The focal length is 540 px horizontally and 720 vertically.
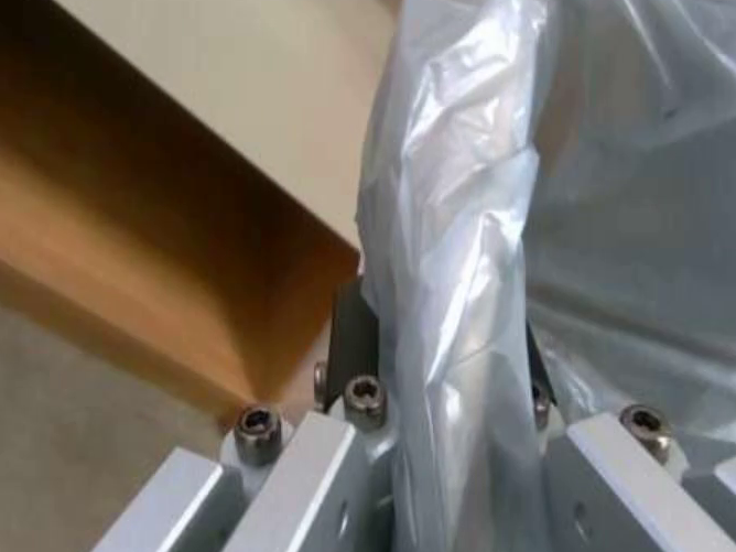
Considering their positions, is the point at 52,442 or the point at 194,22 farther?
the point at 52,442

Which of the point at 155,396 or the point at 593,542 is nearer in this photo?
the point at 593,542

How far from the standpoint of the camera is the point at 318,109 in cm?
35.9

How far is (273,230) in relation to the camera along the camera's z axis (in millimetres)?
701

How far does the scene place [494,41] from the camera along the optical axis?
0.121m

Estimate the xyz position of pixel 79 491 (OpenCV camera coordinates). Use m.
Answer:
(-0.255, 0.143, 0.477)

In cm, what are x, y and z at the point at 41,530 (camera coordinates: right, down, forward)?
(-27.1, 15.9, 44.8)

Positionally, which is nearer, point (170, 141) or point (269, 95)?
point (269, 95)

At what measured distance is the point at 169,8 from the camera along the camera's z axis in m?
0.316

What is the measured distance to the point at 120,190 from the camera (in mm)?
553

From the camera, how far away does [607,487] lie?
0.258 ft

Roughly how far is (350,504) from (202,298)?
0.518m

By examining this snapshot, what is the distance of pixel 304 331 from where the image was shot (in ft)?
1.870

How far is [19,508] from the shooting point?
44.3 centimetres

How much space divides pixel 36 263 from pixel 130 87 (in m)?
0.220

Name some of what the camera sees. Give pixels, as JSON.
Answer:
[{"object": "bag", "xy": [455, 322]}]

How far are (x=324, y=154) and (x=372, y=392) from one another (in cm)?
28.8
